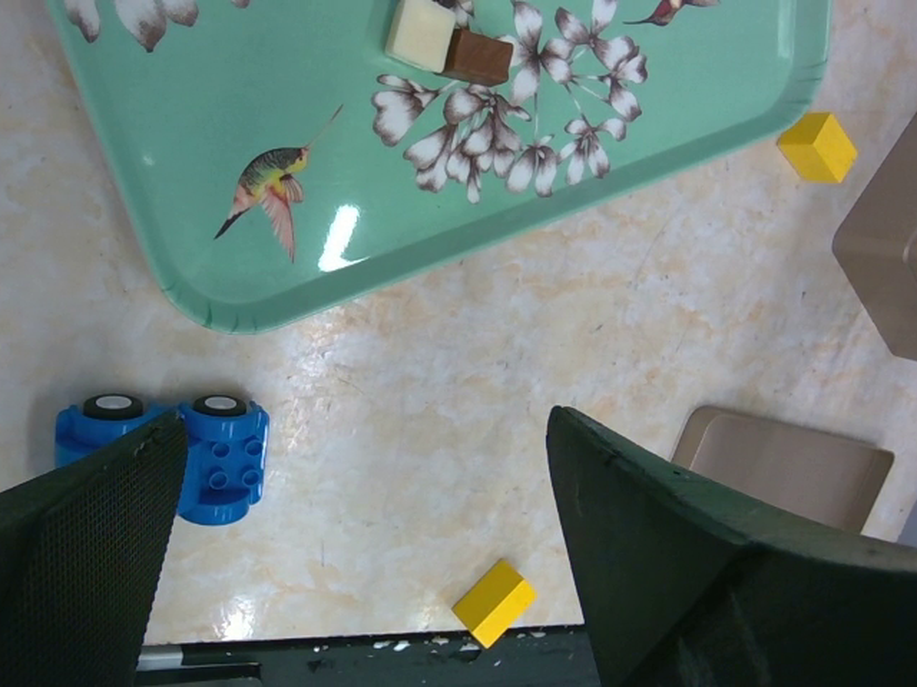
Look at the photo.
Would the yellow block near <497, 600> have a smaller row number than the brown chocolate cube near <480, 56> in an image array where row 0 is the top?
no

If this photo were printed as a transparency, would the tray near <666, 89> appear on the right or left when viewed face-down?
left

